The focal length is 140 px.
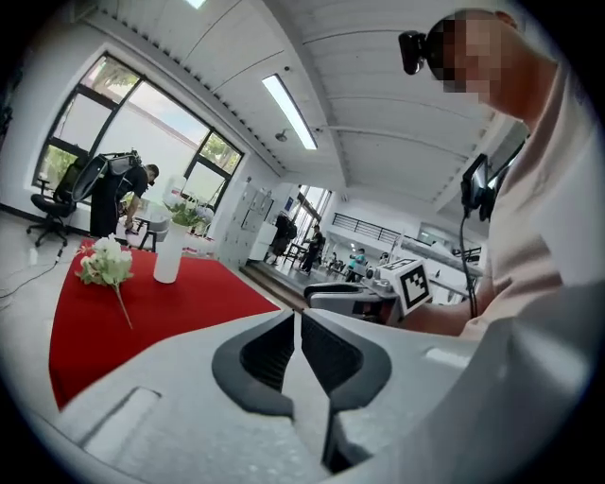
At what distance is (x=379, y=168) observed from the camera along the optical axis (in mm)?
2281

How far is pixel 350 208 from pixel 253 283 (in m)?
4.137

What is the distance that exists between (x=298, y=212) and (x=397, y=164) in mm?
2939

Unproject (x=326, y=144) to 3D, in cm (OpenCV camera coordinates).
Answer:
(48.0, -171.4, 225.6)

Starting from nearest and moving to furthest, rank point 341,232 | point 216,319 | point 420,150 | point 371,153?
point 216,319 < point 420,150 < point 371,153 < point 341,232

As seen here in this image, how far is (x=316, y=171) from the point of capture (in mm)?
3386

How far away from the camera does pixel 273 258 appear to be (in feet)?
13.396

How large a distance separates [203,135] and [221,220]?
1829 mm

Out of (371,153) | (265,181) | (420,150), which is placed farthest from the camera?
(265,181)

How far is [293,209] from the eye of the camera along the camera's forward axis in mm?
4286

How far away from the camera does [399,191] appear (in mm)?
2615

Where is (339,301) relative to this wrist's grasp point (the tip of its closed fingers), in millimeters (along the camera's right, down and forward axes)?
(48, 33, 78)

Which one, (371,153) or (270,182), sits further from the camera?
(270,182)

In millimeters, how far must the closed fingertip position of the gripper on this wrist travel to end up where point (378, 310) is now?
141

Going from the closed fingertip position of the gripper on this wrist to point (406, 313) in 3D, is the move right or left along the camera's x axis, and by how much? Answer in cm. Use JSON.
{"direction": "right", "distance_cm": 14.7}

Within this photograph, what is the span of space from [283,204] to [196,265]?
361.3 centimetres

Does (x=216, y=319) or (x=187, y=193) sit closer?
(x=216, y=319)

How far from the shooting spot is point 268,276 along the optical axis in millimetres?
3225

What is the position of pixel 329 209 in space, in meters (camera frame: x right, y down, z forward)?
(1.015, -1.045, 4.767)

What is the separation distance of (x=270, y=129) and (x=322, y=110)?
139.3cm

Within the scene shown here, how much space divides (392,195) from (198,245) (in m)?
4.060

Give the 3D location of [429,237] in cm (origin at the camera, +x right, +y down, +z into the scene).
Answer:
(608.9, -10.0, 535.6)

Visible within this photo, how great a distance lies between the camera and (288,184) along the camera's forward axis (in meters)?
4.267

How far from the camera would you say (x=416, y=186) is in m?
2.199

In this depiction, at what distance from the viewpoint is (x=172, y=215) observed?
0.419 metres

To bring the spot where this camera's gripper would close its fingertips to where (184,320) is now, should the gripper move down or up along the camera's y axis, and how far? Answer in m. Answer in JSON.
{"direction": "down", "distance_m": 0.195}

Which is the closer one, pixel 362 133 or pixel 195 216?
pixel 195 216
